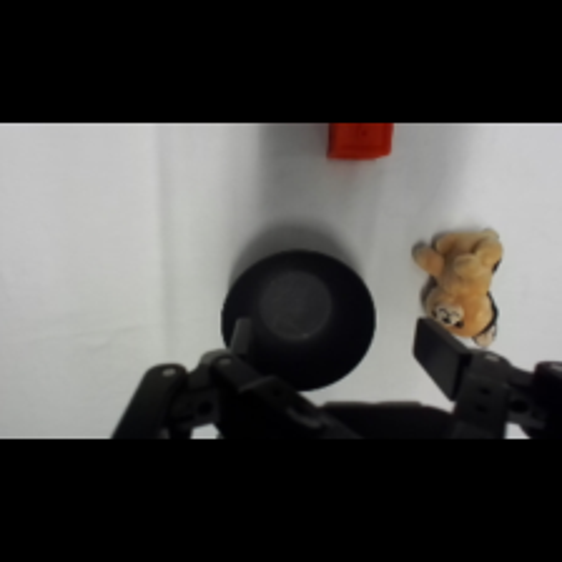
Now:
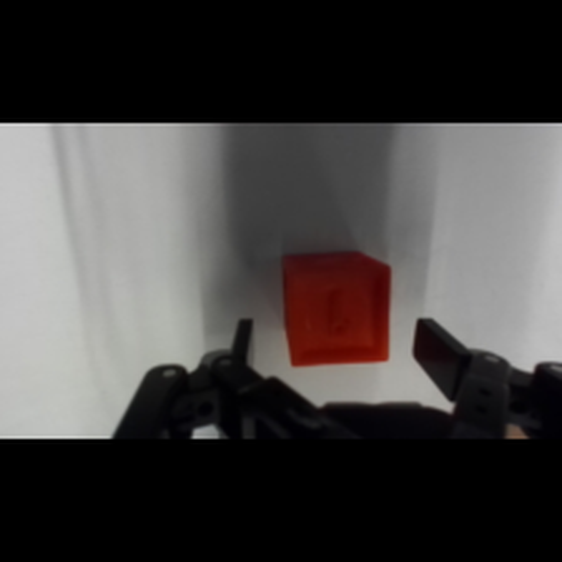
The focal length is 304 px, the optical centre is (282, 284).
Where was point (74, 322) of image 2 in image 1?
[200, 139]
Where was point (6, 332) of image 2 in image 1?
[160, 143]
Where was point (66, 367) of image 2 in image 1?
[191, 170]
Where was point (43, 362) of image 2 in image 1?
[179, 165]
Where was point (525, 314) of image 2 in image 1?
[479, 161]
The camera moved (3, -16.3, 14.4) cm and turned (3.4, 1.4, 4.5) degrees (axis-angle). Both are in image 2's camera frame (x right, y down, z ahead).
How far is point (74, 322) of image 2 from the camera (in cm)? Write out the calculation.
Same point in image 1: (200, 139)
Lens distortion: small
With the camera's turn undone = (200, 139) rotated by (-3.4, -1.4, -4.5) degrees = (184, 167)
Parallax in y = 167 − 322 = -155 px
Pixels from centre = 167 − 284 = -117 px
Depth = (focal length × move down − pixels from centre × move ahead) / parallax = (304 × (-16.3) − (-117) × 14.4) / (-155) = (-4955.2 − (-1684.8)) / (-155) = -3270.4 / (-155) = 21.1 cm
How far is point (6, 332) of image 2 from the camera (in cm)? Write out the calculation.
Same point in image 1: (160, 143)
Lens distortion: small
With the camera's turn undone = (160, 143) rotated by (-3.4, -1.4, -4.5) degrees = (145, 173)
Parallax in y = 173 − 332 = -159 px
Pixels from centre = 173 − 284 = -111 px
Depth = (focal length × move down − pixels from centre × move ahead) / parallax = (304 × (-16.3) − (-111) × 14.4) / (-159) = (-4955.2 − (-1598.4)) / (-159) = -3356.8 / (-159) = 21.1 cm
